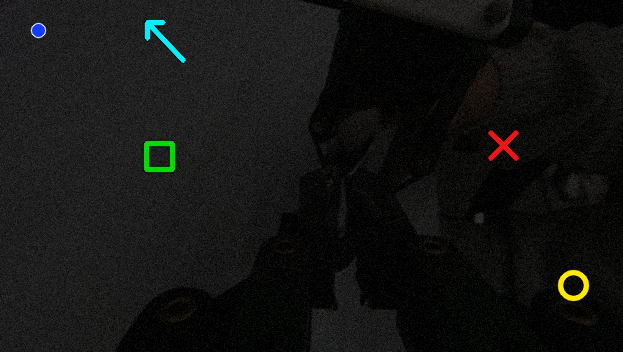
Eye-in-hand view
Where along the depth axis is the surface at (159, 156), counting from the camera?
roughly 0.277 meters
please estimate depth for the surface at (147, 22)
roughly 0.382 meters
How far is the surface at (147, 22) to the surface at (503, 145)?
roughly 0.420 meters
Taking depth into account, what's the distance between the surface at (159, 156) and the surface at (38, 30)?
roughly 0.225 meters
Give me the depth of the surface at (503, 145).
roughly 0.302 meters
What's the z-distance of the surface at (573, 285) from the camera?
roughly 0.308 meters
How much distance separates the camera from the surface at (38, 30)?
roughly 0.342 meters
